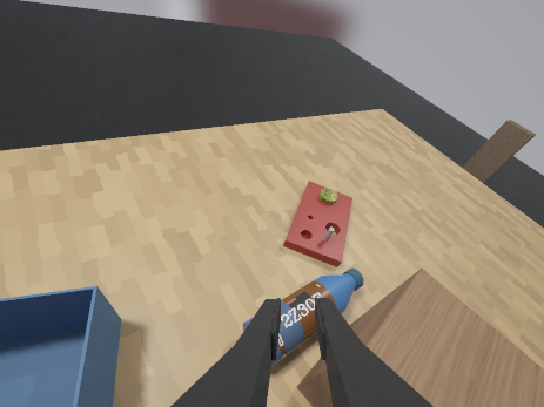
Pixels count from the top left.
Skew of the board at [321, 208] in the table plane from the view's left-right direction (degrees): 71
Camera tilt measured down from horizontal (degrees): 45
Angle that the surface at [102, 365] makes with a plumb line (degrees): 0
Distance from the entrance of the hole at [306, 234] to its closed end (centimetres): 1.2
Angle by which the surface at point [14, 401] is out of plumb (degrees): 90
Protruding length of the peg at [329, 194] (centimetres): 1.0
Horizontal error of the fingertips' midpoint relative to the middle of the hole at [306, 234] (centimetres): 20.9
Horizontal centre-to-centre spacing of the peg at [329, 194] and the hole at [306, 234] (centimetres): 10.9
